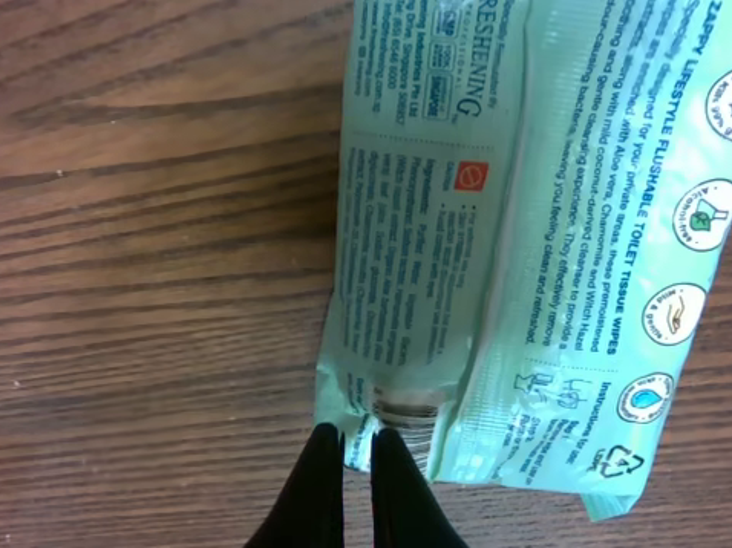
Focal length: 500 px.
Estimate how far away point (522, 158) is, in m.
0.078
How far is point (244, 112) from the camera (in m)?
0.111
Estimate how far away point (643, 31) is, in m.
0.072
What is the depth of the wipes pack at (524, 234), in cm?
8.5
